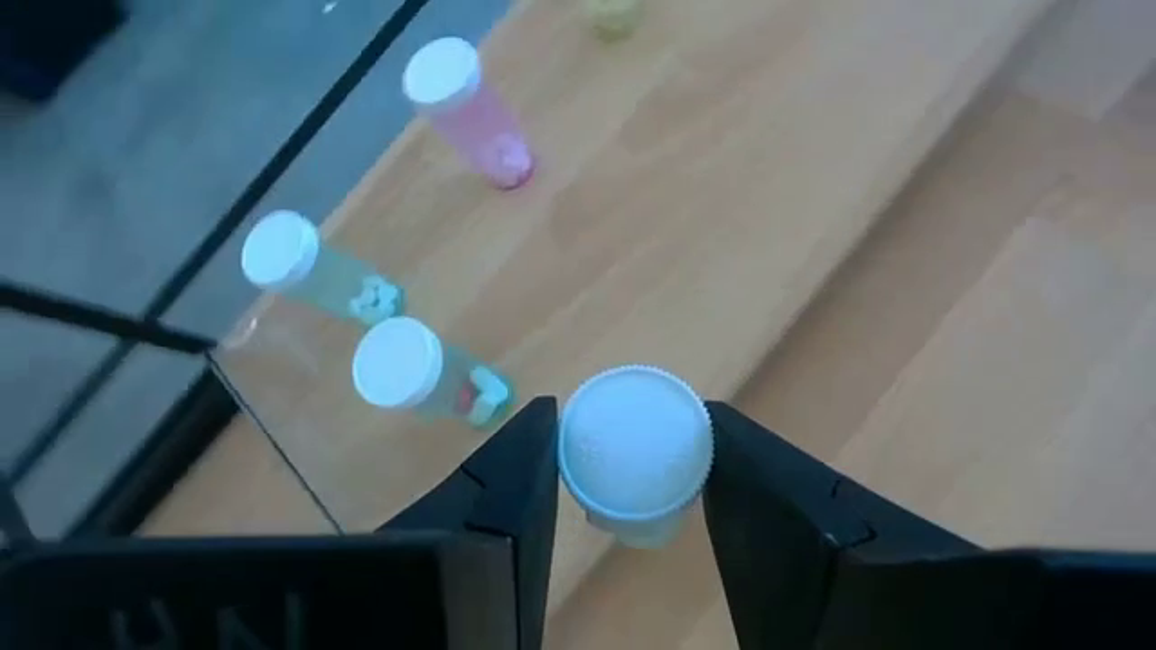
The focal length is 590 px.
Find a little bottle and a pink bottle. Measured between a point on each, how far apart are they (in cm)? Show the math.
Little bottle: at (291, 262), depth ≈ 19.3 cm
Pink bottle: at (452, 96), depth ≈ 19.4 cm
Offset in the image plane ≈ 7.7 cm
Depth offset = 19.4 - 19.3 = 0.1 cm
Total distance = √(offset in the image plane² + depth offset²) = √(7.7² + 0.1²) = 7.7 cm
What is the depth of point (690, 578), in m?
0.23
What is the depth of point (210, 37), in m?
1.89
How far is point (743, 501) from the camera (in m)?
0.08
